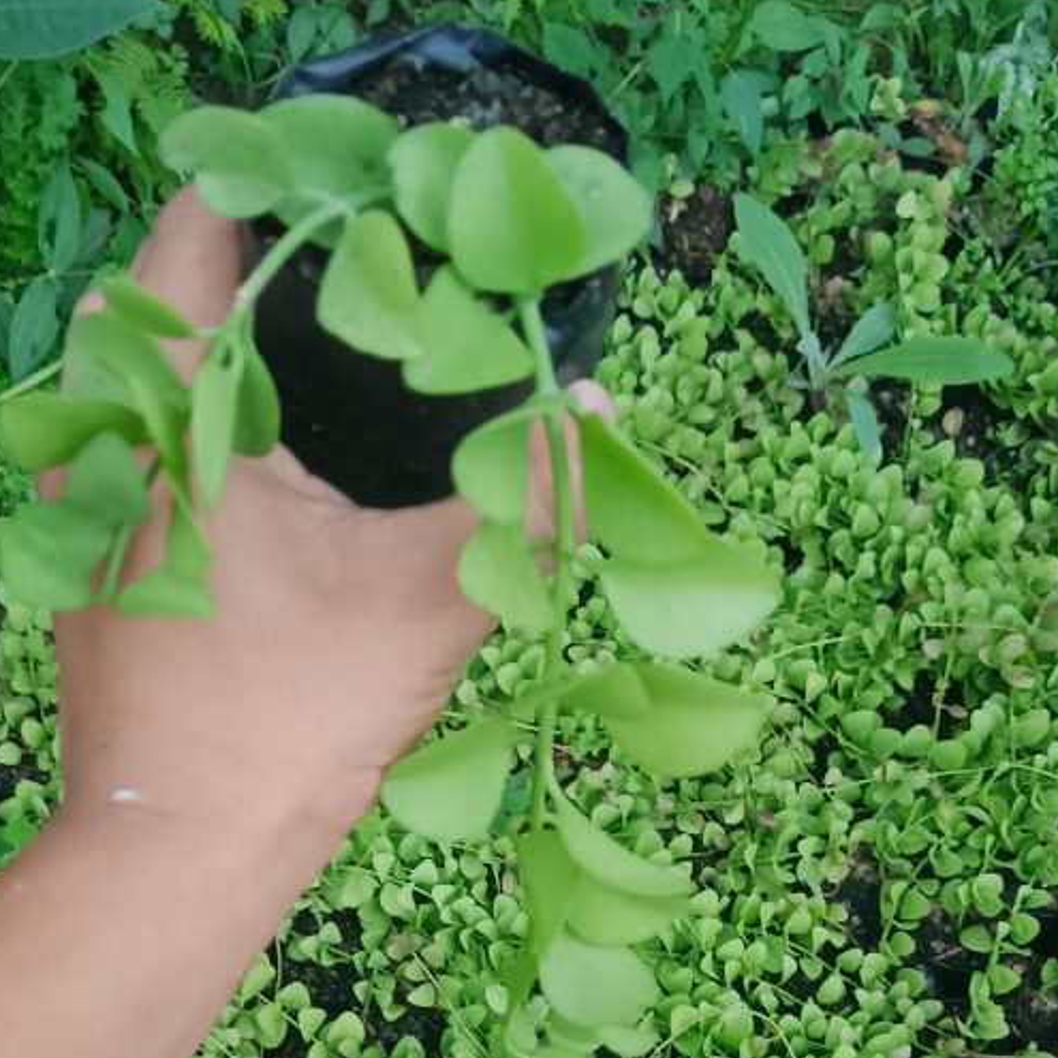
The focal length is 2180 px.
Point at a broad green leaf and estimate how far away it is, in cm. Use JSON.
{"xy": [20, 3], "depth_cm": 82.1}
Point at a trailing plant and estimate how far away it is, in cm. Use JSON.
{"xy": [439, 345], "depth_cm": 45.3}
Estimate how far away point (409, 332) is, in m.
0.448
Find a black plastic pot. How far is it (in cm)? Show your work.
Pixel: (372, 392)
Edges: (355, 499), (496, 37)
Size in the image = √((496 - 355)² + (499 - 37)²) = 483 px
Actual size ≈ 12.3 cm
Depth = focal length · actual size / size in the image = 2180 · 12.3 / 483 = 55.5 cm
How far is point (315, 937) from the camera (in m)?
0.880
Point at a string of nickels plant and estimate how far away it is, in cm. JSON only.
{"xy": [548, 659], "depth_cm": 49.9}
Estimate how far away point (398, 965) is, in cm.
88.5
